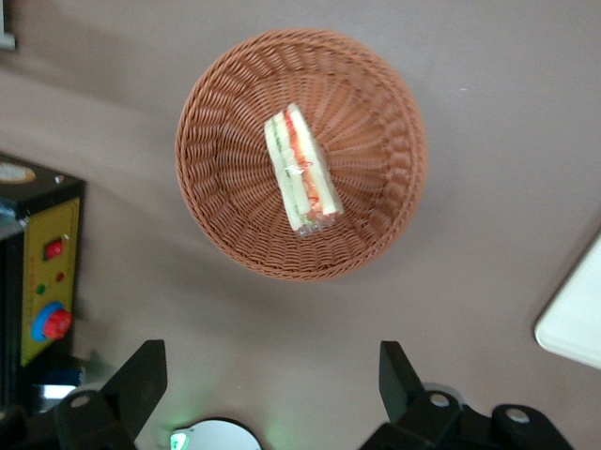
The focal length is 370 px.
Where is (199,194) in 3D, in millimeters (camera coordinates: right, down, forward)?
(-130, -44, 457)

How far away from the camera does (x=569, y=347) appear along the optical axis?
1.722 feet

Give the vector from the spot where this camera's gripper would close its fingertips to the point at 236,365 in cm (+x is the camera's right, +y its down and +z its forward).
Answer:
(-9.9, 17.2, 43.8)

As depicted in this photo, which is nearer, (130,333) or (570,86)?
(570,86)

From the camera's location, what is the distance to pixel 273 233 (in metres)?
0.498

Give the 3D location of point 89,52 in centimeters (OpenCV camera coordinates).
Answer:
(-26.6, -22.1, 45.0)

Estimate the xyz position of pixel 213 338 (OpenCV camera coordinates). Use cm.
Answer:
(-14.4, 17.6, 58.7)

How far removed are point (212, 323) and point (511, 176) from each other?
1.558ft

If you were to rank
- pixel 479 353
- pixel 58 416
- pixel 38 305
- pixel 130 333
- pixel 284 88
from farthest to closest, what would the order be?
pixel 130 333
pixel 479 353
pixel 38 305
pixel 284 88
pixel 58 416

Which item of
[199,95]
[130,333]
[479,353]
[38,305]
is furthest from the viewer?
[130,333]

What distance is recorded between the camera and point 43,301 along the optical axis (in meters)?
0.492

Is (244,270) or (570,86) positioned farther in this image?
(244,270)

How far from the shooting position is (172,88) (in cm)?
45.6

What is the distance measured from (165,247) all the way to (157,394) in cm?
42.3

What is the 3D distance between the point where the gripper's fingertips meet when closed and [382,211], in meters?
0.323

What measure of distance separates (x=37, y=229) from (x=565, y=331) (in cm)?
71.6

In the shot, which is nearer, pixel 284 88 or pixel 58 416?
pixel 58 416

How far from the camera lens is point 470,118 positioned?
1.429 feet

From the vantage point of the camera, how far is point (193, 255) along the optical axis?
0.537 metres

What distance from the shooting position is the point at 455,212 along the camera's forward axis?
0.478 m

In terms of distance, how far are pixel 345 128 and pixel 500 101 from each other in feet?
0.608

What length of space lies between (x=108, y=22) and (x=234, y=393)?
1.884 feet

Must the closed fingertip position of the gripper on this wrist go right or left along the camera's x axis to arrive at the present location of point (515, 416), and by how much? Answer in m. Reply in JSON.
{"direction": "right", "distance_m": 0.067}

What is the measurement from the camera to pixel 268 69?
1.381 ft

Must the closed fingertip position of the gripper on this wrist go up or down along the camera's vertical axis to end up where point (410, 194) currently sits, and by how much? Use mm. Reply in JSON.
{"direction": "up", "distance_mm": 93}

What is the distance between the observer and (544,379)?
1.819 feet

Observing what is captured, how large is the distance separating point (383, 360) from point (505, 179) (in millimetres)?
406
